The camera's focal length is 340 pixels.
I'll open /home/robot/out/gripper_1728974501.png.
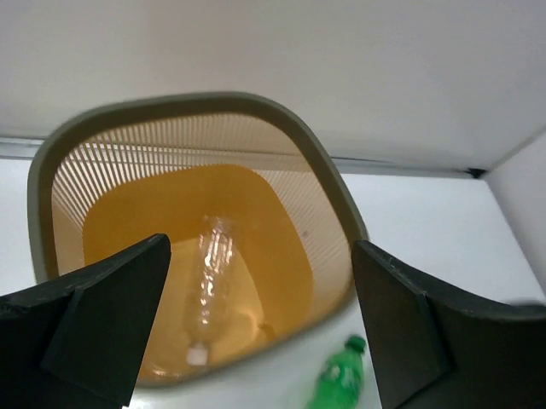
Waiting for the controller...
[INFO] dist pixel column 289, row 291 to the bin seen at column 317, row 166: 7 inches
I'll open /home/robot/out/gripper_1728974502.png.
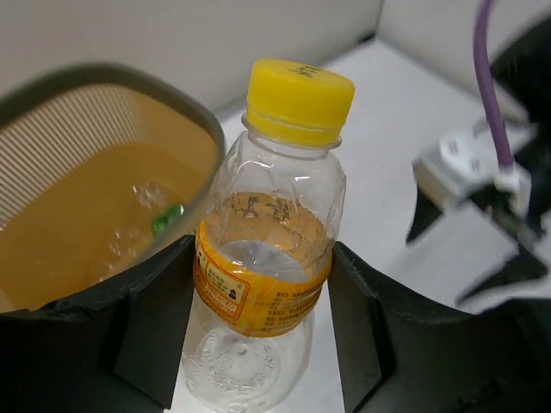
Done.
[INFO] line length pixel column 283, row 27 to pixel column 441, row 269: 22 inches
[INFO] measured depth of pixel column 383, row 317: 3 inches
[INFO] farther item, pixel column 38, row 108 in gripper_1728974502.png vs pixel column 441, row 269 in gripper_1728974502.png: pixel column 441, row 269 in gripper_1728974502.png
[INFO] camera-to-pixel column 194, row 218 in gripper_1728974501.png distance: 19 inches
